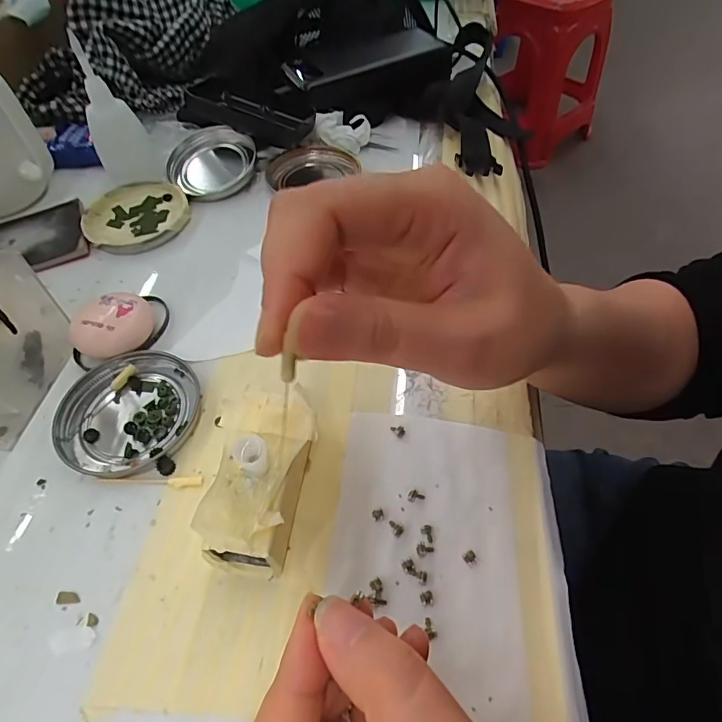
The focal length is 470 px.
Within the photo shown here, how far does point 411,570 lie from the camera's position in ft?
0.710

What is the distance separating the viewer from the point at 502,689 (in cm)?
19.1

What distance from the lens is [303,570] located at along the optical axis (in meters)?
0.221

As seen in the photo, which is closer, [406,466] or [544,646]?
[544,646]

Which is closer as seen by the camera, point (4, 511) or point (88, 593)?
point (88, 593)

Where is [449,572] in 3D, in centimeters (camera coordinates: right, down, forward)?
(4.1, 9.8, 21.7)

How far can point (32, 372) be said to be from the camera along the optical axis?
28.3cm

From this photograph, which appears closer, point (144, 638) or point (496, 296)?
point (496, 296)

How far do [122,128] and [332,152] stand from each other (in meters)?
0.172

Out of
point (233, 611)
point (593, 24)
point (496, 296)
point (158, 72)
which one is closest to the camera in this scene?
point (496, 296)

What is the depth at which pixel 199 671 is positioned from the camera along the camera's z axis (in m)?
0.199

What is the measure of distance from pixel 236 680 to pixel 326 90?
0.438 metres

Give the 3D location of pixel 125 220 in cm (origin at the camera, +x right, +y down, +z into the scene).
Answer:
(-19.1, -11.4, 38.0)

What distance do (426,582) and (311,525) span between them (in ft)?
0.201

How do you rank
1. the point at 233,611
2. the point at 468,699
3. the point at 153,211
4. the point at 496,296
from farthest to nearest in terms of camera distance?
the point at 153,211 > the point at 233,611 > the point at 468,699 > the point at 496,296

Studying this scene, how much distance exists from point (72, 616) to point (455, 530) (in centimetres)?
18.1

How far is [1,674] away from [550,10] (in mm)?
1905

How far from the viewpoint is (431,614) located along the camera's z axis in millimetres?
207

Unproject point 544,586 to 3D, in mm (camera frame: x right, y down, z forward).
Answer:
(84, 103, 215)

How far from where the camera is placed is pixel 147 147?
1.290 ft

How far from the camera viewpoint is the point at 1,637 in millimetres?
210

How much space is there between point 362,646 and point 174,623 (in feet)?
0.407

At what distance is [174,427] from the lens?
0.267m
